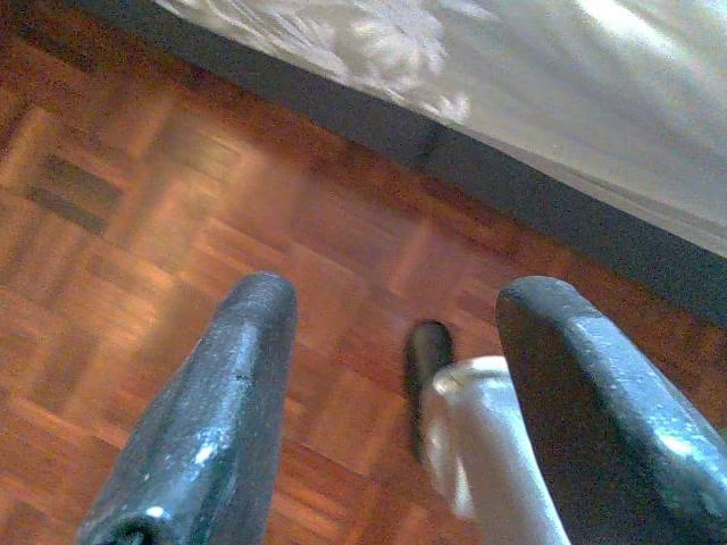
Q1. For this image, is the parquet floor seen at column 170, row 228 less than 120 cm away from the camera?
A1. Yes.

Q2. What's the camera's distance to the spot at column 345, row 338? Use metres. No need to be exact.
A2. Its depth is about 0.65 m.

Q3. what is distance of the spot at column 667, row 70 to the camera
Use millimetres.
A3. The camera is 279 mm from the spot at column 667, row 70.

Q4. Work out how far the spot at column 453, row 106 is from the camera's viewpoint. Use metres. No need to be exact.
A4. About 0.40 m from the camera.

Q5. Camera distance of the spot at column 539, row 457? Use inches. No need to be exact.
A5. 3 in.

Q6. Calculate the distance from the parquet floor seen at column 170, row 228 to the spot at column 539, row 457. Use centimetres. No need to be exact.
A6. The distance is about 65 cm.

